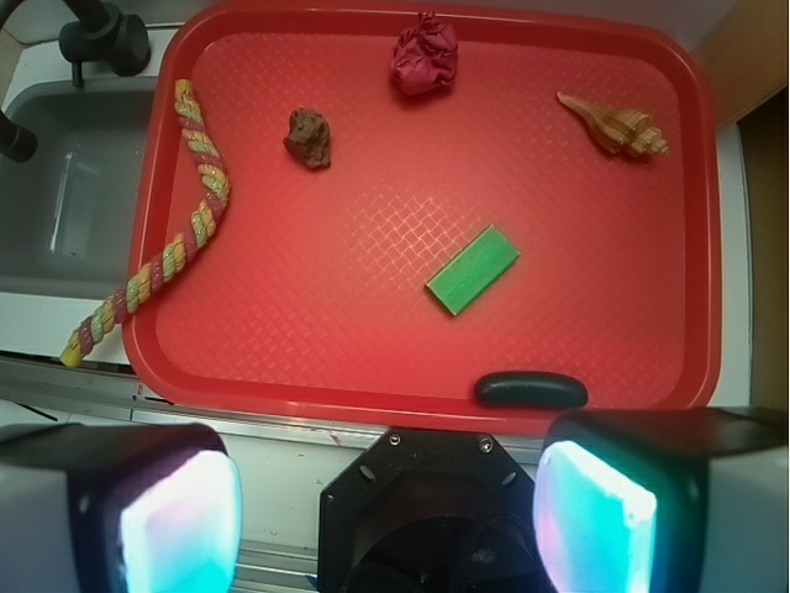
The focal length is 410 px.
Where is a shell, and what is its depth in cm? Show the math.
Location: (626, 130)
Edges: (607, 149), (615, 109)
Apparent size = √((615 - 607)² + (149 - 109)²) = 41 px
True size ≈ 3.0 cm
Distance = focal length · true size / apparent size = 410 · 3.0 / 41 = 30.0 cm
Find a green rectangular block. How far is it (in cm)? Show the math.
Location: (484, 260)
Edges: (441, 300), (506, 238)
Apparent size = √((506 - 441)² + (300 - 238)²) = 90 px
True size ≈ 6.5 cm
Distance = focal length · true size / apparent size = 410 · 6.5 / 90 = 29.6 cm
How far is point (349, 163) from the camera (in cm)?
30.4
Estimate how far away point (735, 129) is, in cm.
30.8
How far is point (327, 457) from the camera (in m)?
0.289
